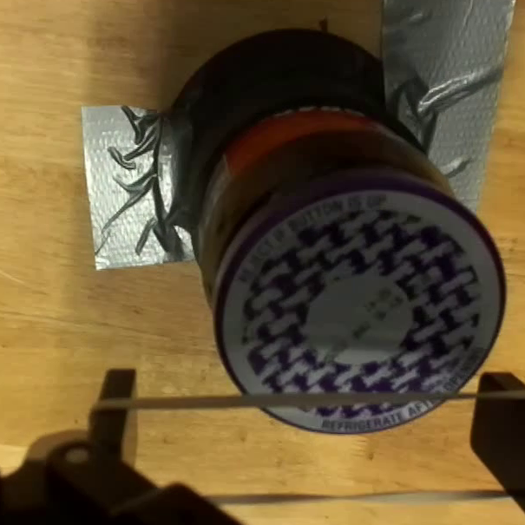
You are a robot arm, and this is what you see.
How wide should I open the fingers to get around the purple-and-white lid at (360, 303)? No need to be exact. 6 centimeters.
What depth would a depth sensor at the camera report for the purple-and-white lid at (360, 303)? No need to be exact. 14 centimeters.
